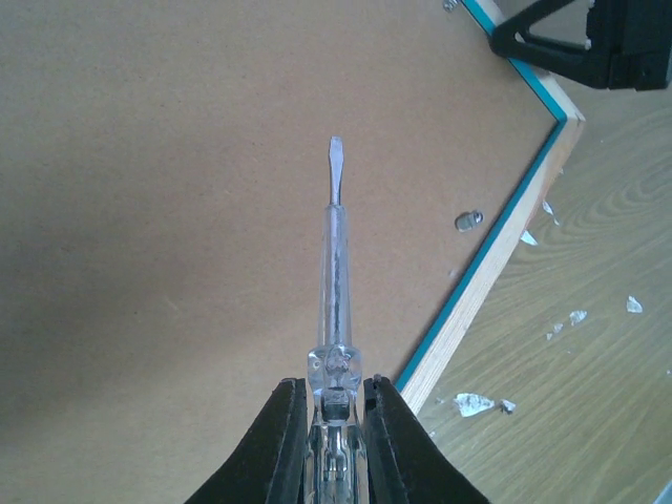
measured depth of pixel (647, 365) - 12 inches
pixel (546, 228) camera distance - 11 inches
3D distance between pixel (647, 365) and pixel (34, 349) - 15 inches
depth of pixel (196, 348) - 7 inches
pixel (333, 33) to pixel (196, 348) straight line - 8 inches
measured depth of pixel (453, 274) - 10 inches
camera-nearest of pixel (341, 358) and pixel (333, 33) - pixel (341, 358)
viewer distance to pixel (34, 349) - 6 inches
